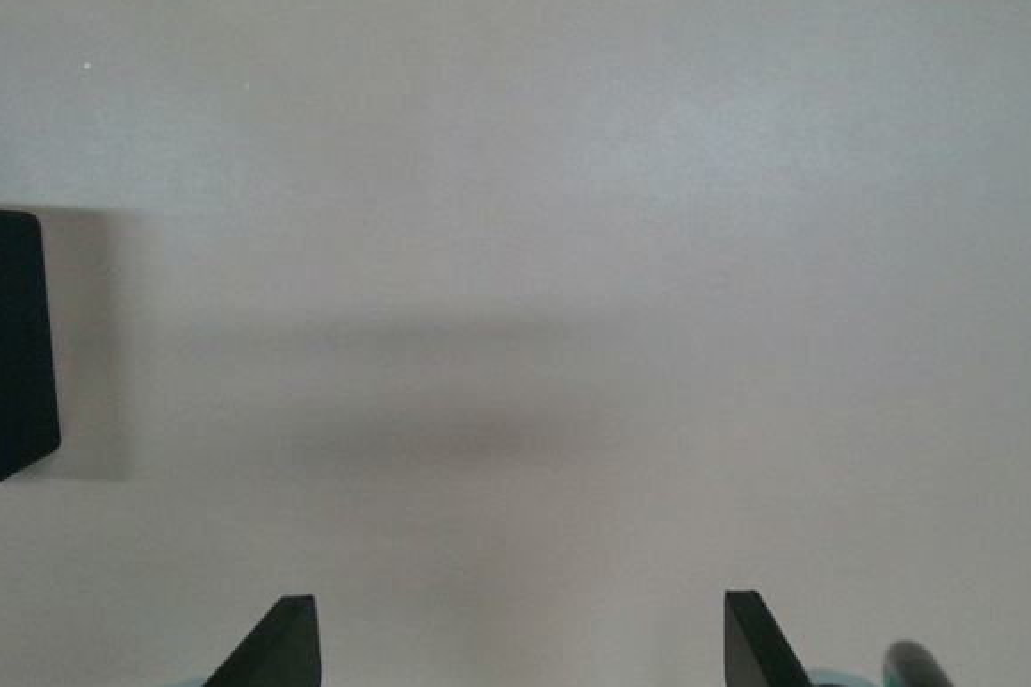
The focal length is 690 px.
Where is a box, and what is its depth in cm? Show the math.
Location: (20, 342)
Edges: (26, 212), (26, 467)
Span in pixels = 467 - 212 = 255 px
True span ≈ 22.3 cm
Distance = focal length * true span / span in pixels = 690 * 22.3 / 255 = 60.3 cm
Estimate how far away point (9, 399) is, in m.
0.576
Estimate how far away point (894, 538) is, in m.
0.630
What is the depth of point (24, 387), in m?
0.593
